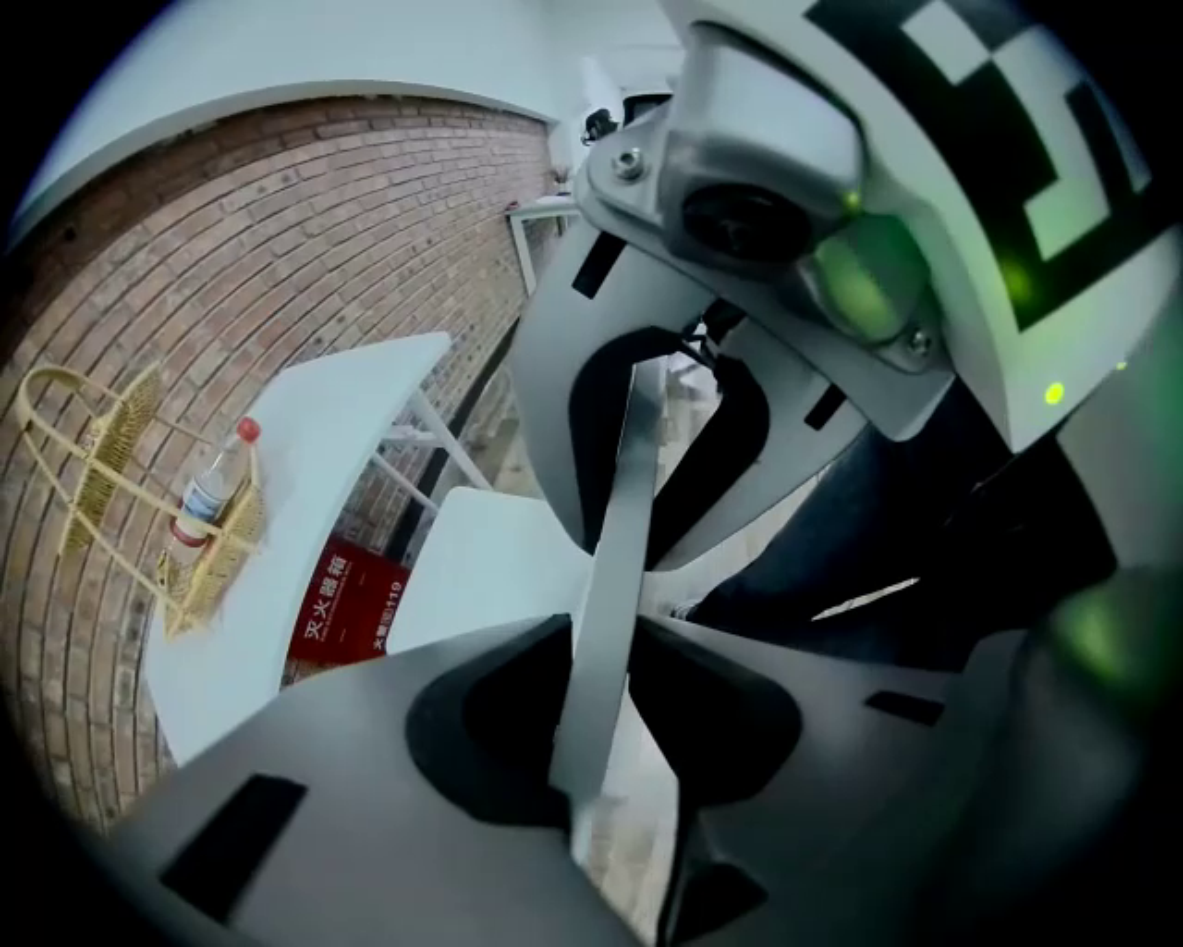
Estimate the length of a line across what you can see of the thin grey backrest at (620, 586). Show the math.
Actual span ≈ 1.4 cm
Endpoints: (589, 582), (640, 590)
Span in the image = √((640 - 589)² + (590 - 582)²) = 52 px
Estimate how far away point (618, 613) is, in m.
0.071
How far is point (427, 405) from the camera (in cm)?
47.7
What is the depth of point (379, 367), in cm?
35.0
